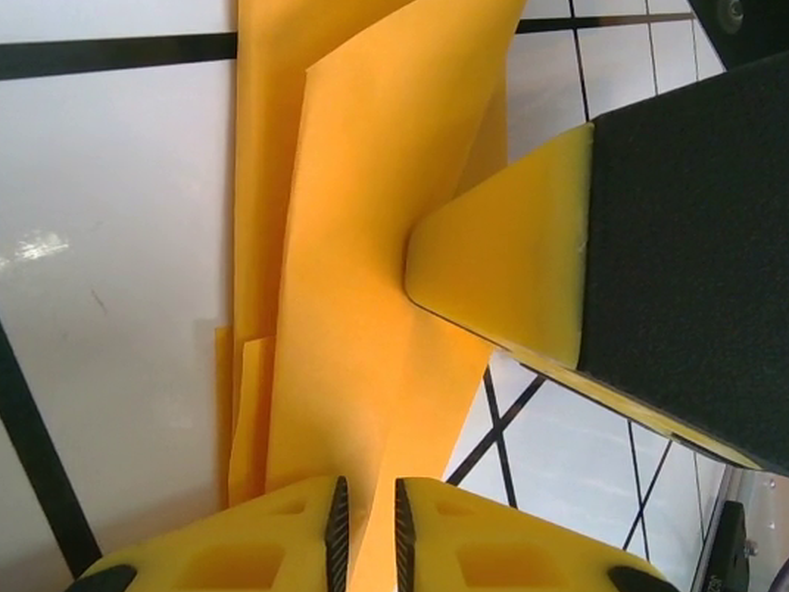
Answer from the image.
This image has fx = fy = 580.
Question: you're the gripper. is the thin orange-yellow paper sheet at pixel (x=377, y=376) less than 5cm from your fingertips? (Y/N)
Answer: Y.

